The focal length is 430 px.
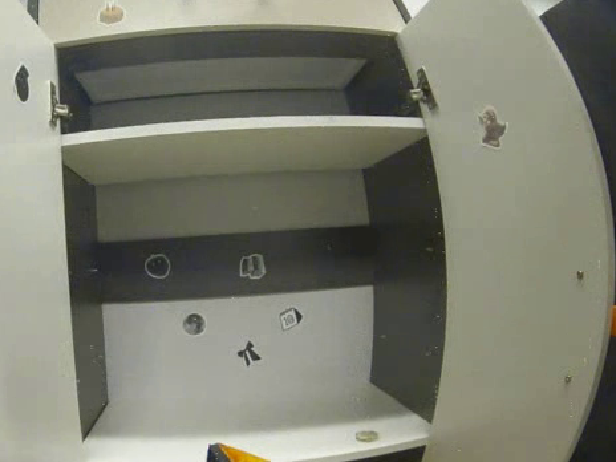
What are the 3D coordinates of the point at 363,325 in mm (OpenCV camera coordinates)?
(110, 186, 763)

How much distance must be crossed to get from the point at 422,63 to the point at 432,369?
435 millimetres

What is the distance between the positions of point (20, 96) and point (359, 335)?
67.4 centimetres

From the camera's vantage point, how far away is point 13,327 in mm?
247

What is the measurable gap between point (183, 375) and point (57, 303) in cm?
36.7

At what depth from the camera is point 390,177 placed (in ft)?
2.225

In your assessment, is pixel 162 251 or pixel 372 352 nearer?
pixel 162 251

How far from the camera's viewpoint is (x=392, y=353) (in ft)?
2.237

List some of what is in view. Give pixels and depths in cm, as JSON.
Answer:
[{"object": "cabinet", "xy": [240, 222], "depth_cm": 70.6}]

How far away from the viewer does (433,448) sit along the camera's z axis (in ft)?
1.590

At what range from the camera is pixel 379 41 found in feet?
1.855

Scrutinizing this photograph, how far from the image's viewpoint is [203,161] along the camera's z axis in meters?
0.591

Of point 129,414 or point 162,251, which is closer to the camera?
point 129,414

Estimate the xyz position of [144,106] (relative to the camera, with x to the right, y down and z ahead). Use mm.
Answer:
(-264, -250, 670)

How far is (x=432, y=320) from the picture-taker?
560 millimetres

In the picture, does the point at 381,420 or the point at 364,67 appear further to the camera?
the point at 364,67

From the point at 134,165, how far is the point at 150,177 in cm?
9.2

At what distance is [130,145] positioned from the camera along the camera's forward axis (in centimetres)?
45.7
